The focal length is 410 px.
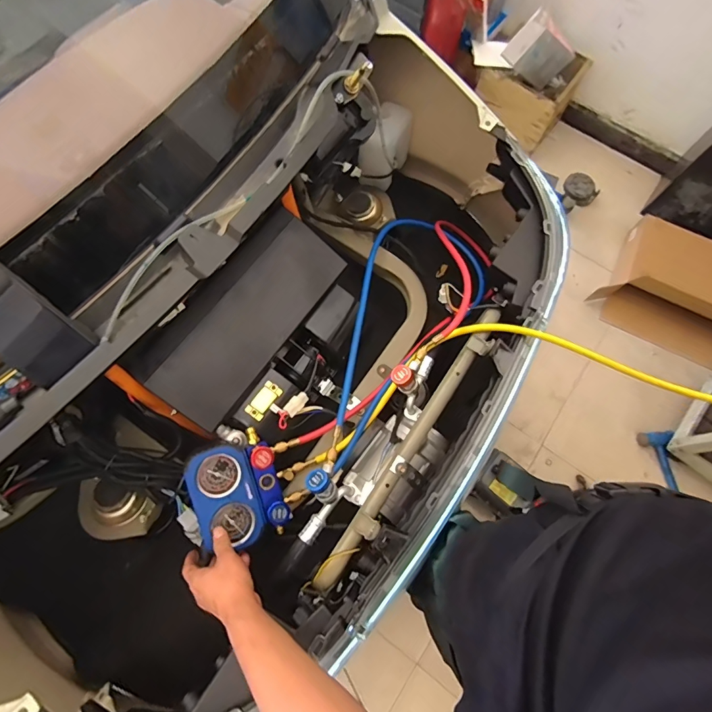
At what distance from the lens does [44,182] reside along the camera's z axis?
890 mm

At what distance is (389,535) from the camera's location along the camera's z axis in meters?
0.55

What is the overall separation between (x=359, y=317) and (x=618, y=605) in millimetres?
525

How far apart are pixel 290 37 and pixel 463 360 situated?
1140mm

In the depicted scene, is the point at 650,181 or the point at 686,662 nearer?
the point at 686,662

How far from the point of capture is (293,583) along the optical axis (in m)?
0.68

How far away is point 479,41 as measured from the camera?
5.562ft

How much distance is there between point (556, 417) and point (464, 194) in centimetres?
89.1

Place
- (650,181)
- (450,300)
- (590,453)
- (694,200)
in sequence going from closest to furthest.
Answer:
(450,300) → (590,453) → (694,200) → (650,181)

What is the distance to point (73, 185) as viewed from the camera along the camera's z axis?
3.023 ft

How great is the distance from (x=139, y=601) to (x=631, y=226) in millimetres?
2121

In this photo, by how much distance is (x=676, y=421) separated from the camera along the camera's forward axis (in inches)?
57.64

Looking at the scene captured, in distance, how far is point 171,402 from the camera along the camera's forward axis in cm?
62.1

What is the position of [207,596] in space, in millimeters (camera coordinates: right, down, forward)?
(-184, 299, 515)

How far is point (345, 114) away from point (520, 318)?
0.44 metres

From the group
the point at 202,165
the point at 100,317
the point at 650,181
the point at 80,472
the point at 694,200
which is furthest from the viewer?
the point at 650,181

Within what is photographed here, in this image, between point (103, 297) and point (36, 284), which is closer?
point (36, 284)

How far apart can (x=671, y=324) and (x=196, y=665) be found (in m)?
1.93

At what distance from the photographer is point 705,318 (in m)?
1.61

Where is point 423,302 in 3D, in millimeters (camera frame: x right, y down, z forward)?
(134, -106, 818)

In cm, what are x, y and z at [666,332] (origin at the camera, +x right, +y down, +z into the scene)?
(126.5, -9.8, 169.0)

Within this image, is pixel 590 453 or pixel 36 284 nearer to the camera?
pixel 36 284

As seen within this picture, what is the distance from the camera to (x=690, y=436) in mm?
1319
